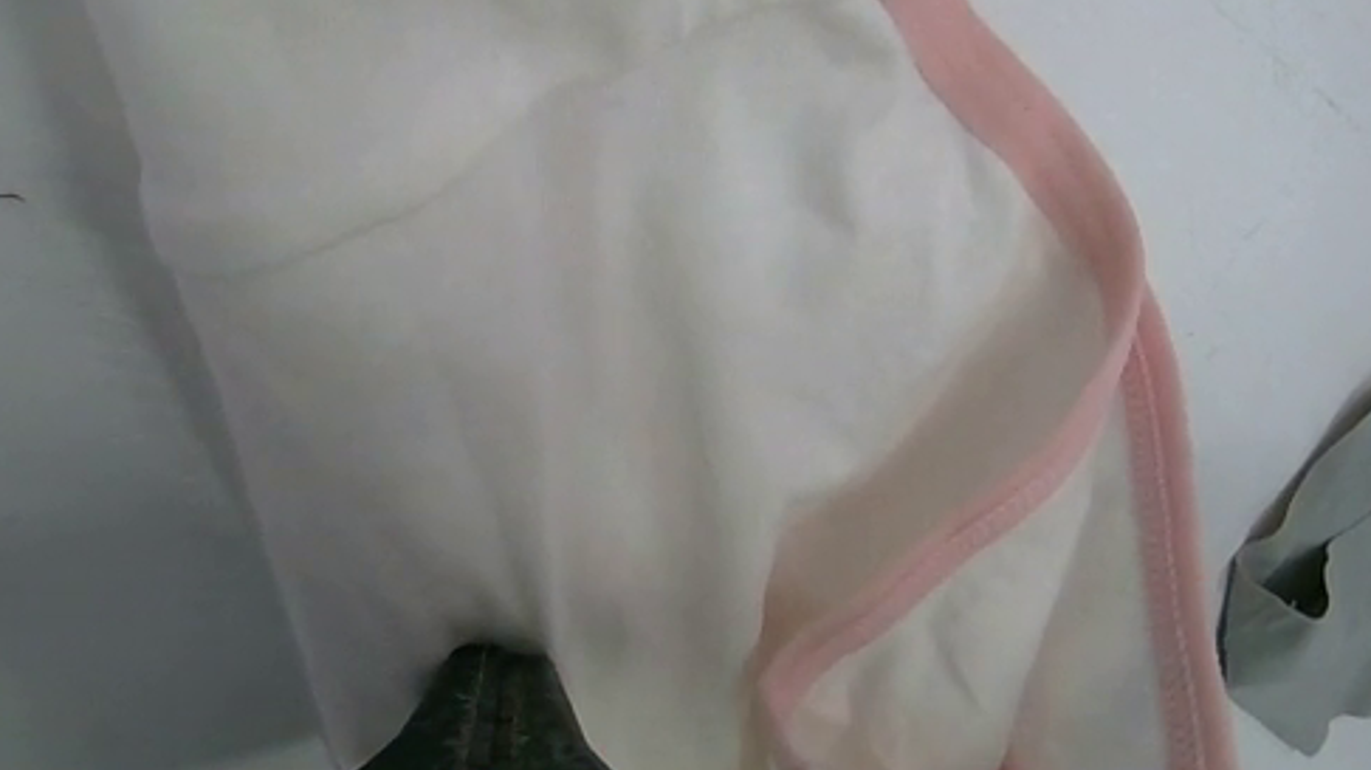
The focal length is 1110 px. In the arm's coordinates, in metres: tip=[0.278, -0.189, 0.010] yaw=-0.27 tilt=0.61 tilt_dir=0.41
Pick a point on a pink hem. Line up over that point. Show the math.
Pink hem: pixel (969, 69)
Going straight down, the gripper lands at: (494, 661)
Offset right in the picture ~ 0.068 m
Offset up in the picture ~ 0.072 m
Picture right, in the arm's axes = (cos(yaw), sin(yaw)) = (cos(-0.27), sin(-0.27)) = (0.964, -0.267)
Picture up, in the arm's axes = (-sin(yaw), cos(yaw)) = (0.267, 0.964)
Move = offset right * picture right + offset up * picture up = 0.068 * (0.964, -0.267) + 0.072 * (0.267, 0.964) = (0.085, 0.051) m
Target = tip + move = (0.278, -0.189) + (0.085, 0.051) = (0.363, -0.138) m
Distance to move = sqrt(0.085**2 + 0.051**2) = 0.099 m
Lined up to begin with (within 0.02 m)? 0.099 >= 0.02, so no
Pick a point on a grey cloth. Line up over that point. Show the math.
Grey cloth: pixel (1332, 621)
Going straight down, the gripper lands at: (494, 661)
Offset right in the picture ~ 0.214 m
Offset up in the picture ~ -0.056 m, ignoring height (the point only appears above the landing spot because of the viewpoint)
Picture right, in the arm's axes = (cos(yaw), sin(yaw)) = (cos(-0.27), sin(-0.27)) = (0.964, -0.267)
Picture up, in the arm's axes = (-sin(yaw), cos(yaw)) = (0.267, 0.964)
Move = offset right * picture right + offset up * picture up = 0.214 * (0.964, -0.267) + (-0.056) * (0.267, 0.964) = (0.191, -0.111) m
Target = tip + move = (0.278, -0.189) + (0.191, -0.111) = (0.469, -0.300) m
Distance to move = sqrt(0.191**2 + (-0.111)**2) = 0.221 m
Lined up to begin with (within 0.02 m)? 0.221 >= 0.02, so no
